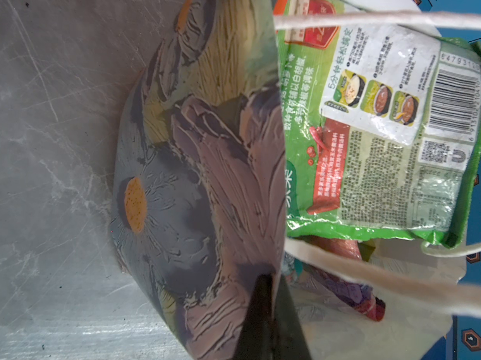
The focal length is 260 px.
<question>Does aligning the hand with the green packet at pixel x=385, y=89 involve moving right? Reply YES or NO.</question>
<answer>YES</answer>
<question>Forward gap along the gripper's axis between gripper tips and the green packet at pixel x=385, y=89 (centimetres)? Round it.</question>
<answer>roughly 9 centimetres</answer>
